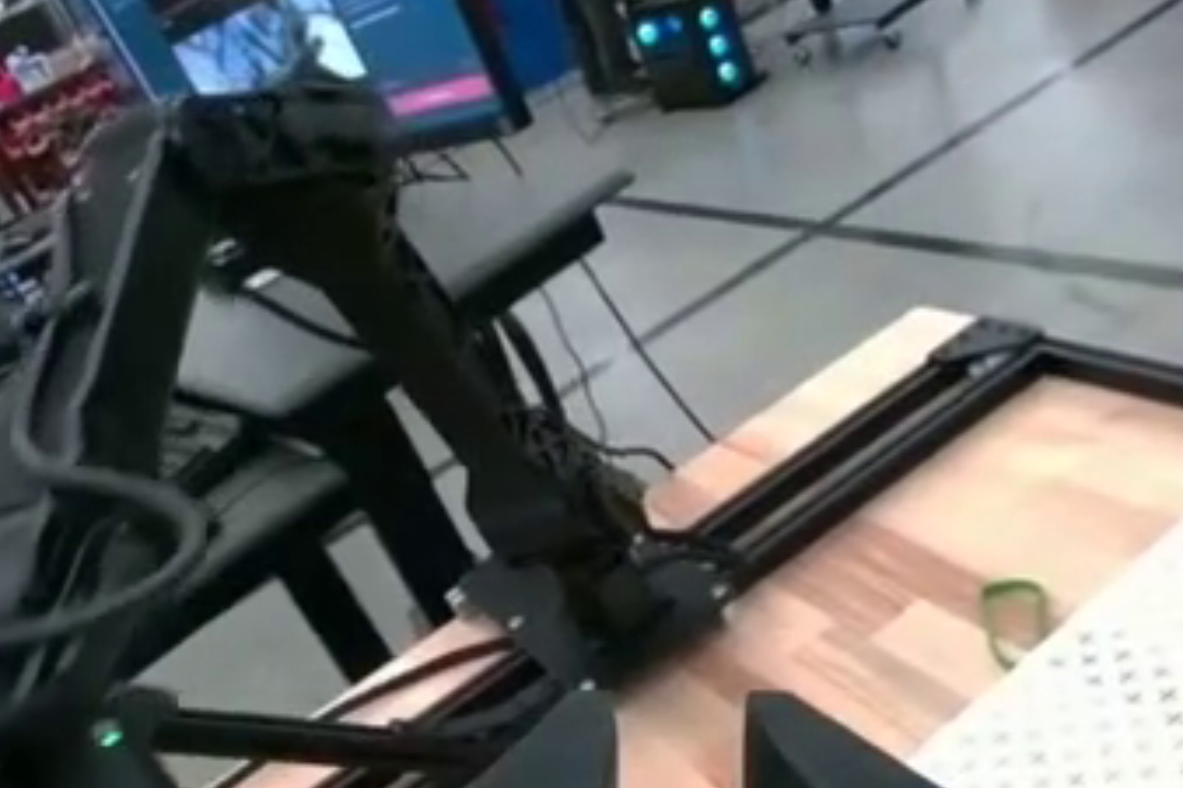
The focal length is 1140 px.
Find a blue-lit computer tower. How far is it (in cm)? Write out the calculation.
Location: (691, 47)
Edge pixels: (644, 65), (739, 31)
Size in the image = √((739 - 644)² + (65 - 31)²) = 101 px
Physical size ≈ 47.0 cm
Depth = focal length × physical size / size in the image = 1140 × 47.0 / 101 = 530.5 cm
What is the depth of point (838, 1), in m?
5.352
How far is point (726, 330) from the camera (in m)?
3.296
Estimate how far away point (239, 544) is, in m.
1.040
